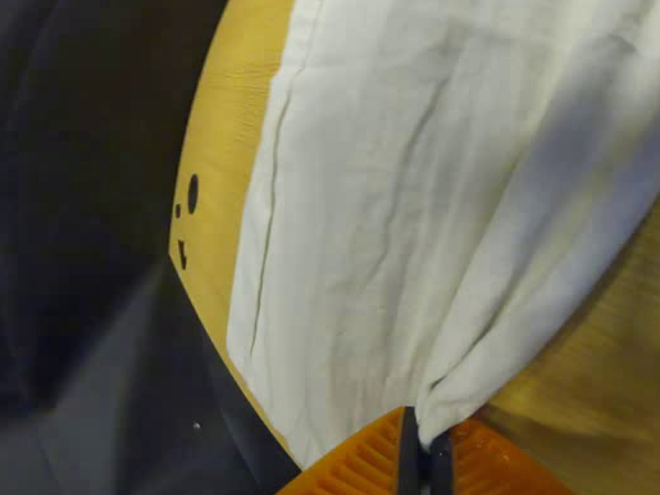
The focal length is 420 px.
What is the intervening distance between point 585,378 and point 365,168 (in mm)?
138

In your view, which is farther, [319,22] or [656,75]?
[319,22]

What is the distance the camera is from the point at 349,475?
0.101 m

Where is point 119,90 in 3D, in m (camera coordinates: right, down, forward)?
(-0.317, -0.242, 0.497)

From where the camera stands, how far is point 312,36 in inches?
10.31

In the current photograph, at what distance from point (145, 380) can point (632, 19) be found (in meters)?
0.747

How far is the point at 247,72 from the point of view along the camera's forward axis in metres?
0.393

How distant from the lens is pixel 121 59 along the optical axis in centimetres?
47.0

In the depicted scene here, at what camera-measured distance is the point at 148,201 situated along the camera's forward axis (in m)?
0.628

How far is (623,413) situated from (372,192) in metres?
0.143

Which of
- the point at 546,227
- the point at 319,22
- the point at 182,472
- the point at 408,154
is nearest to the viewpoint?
the point at 546,227

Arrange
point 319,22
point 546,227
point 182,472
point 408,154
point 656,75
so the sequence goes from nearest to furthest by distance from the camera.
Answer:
point 656,75 → point 546,227 → point 408,154 → point 319,22 → point 182,472

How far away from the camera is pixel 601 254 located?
0.093 m

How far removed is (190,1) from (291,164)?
456 mm

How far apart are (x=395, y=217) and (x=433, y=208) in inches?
0.84

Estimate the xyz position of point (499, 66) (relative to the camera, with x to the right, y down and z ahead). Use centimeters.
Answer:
(5.8, -7.5, 12.5)

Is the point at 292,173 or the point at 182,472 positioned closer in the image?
the point at 292,173

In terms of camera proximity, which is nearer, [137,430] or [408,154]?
[408,154]

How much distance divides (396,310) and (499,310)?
0.185 feet

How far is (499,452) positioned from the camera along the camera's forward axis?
104 millimetres

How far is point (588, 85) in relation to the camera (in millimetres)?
91

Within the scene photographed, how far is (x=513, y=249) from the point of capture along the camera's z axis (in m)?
0.115

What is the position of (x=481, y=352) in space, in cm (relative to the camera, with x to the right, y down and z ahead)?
(4.8, 4.0, 12.4)
